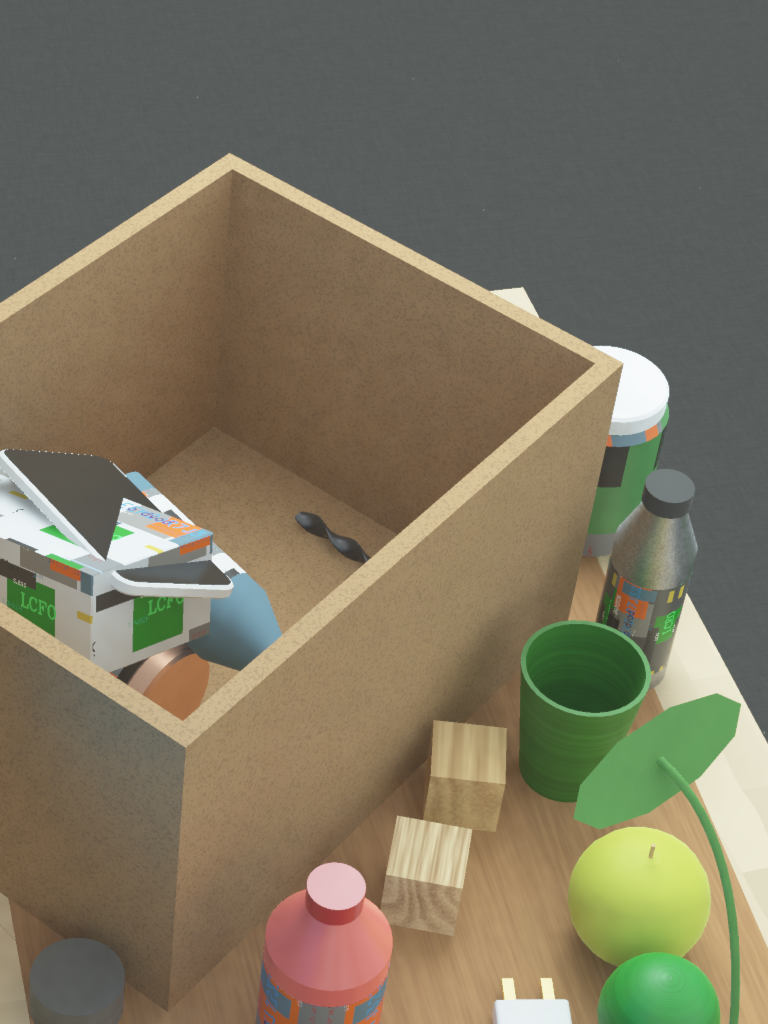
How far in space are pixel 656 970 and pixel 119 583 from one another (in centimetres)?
35.4

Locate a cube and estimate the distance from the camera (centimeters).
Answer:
[425,875], 137.4 centimeters

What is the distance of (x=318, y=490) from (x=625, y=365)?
22.6cm

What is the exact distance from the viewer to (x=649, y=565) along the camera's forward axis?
1.478 metres

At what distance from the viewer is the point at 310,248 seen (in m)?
1.539

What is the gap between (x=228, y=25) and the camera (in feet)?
11.615

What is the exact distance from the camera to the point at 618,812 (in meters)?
1.020

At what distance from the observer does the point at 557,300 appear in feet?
10.326

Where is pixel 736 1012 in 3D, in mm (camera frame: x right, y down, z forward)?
(153, 217, 1063)

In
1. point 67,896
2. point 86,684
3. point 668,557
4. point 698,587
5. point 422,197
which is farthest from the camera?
point 422,197

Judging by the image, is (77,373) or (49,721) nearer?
(49,721)

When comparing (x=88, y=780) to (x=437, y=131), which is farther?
(x=437, y=131)

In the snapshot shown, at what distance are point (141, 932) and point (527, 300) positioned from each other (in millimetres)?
690

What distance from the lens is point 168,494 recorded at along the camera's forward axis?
5.376 feet

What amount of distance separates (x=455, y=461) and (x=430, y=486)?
0.115ft

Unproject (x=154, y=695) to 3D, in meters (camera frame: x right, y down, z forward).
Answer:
(-0.133, 0.106, 1.421)

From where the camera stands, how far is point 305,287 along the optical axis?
156.1 centimetres

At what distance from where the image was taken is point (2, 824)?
134.7 centimetres
